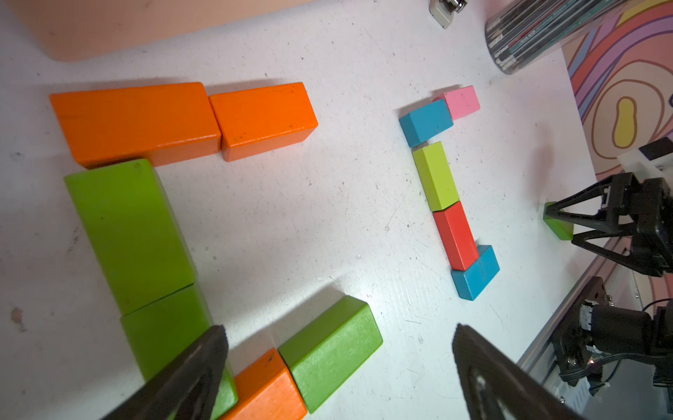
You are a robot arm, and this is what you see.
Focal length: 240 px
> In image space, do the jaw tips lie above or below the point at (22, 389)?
above
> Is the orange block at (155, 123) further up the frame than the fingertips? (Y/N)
Y
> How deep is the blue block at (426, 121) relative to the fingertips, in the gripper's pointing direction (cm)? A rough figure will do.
17 cm
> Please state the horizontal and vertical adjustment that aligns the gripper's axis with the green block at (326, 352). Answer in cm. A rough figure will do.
left 1 cm, down 5 cm
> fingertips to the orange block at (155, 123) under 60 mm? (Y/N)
N
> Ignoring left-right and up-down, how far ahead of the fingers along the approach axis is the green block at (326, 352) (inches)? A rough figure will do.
1 in
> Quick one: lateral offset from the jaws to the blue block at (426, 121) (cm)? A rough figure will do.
right 9 cm
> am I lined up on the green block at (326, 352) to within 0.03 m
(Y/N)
N
